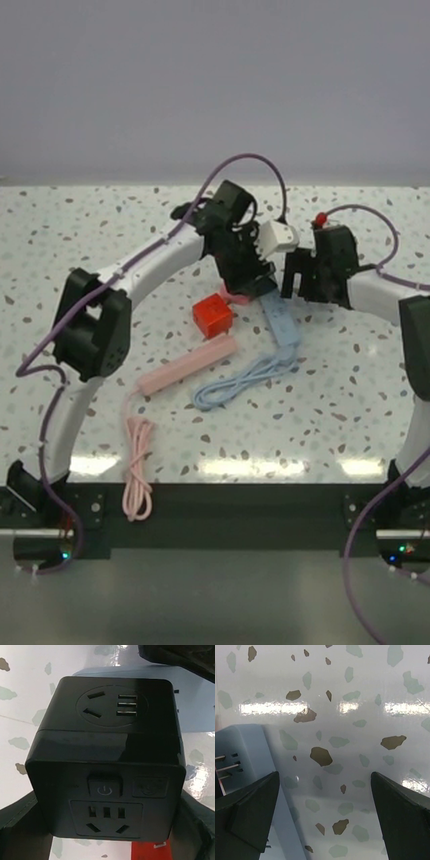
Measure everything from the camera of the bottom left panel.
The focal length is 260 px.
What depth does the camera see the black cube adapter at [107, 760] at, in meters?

The depth is 0.090 m.

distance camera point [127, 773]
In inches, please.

Depth: 3.7 in.

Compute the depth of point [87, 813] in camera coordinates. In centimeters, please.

Point [87, 813] sits about 11.4 cm away.

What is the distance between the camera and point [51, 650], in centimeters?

Approximately 19.0 cm.

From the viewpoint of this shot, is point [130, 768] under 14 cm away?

yep

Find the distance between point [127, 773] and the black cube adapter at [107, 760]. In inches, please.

approx 0.3 in

